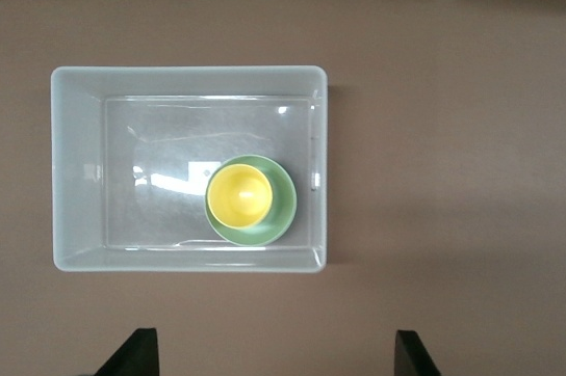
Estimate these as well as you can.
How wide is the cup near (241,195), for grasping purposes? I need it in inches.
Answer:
Around 4.7 in across.
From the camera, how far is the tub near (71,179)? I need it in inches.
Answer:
Roughly 19.7 in.
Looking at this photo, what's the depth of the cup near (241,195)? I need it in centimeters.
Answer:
I'd estimate 50.4 cm.
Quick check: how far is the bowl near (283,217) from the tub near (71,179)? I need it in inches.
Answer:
Estimated: 10.7 in.
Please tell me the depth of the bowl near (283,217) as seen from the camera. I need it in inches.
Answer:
Close to 20.9 in.
